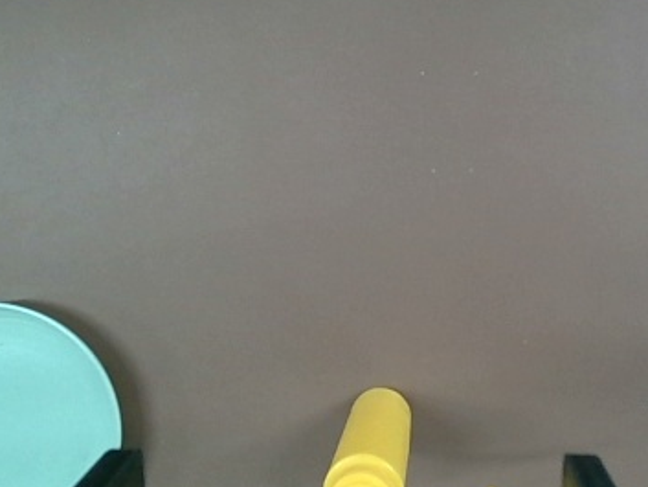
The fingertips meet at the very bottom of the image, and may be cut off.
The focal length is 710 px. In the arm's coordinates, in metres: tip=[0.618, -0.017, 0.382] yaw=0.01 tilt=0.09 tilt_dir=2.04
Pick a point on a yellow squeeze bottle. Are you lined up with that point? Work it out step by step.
Yellow squeeze bottle: pixel (368, 475)
Spot straight below the gripper: (409, 272)
Gap right in the image ≈ -0.021 m
Gap up in the image ≈ -0.101 m
Image right, in the arm's axes = (cos(yaw), sin(yaw)) = (cos(0.01), sin(0.01)) = (1.000, 0.010)
Image up, in the arm's axes = (-sin(yaw), cos(yaw)) = (-0.010, 1.000)
Move = gap right * image right + gap up * image up = -0.021 * (1.000, 0.010) + (-0.101) * (-0.010, 1.000) = (-0.020, -0.101) m
New position = tip + move = (0.618, -0.017) + (-0.020, -0.101) = (0.598, -0.118) m
Distance to move = sqrt((-0.020)^2 + (-0.101)^2) = 0.103 m
Lined up (within 0.02 m)? 0.103 >= 0.02, so no
